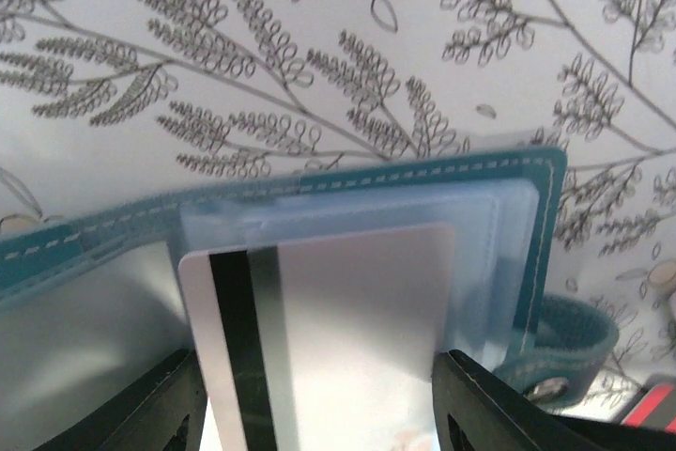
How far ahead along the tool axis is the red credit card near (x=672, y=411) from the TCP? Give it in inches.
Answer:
Roughly 1.1 inches ahead of the tips.
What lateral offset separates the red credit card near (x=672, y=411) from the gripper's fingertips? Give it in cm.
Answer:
About 11.9 centimeters to the right, I think.
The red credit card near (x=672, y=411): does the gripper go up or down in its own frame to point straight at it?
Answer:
Shift down.
